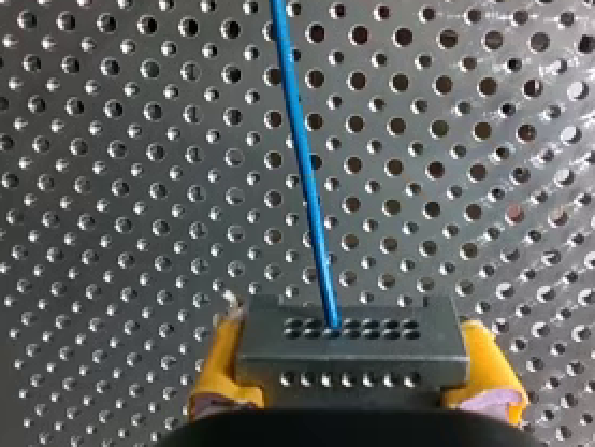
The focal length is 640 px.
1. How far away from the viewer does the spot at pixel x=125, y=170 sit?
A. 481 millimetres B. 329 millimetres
B
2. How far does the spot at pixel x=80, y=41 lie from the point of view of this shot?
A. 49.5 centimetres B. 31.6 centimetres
B
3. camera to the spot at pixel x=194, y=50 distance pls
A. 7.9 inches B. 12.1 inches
B
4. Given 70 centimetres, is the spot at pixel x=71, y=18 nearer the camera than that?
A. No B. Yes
B
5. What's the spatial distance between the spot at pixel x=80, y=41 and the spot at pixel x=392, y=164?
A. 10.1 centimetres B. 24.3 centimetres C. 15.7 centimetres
C
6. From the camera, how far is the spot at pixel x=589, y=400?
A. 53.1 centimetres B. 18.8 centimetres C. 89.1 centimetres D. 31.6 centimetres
D
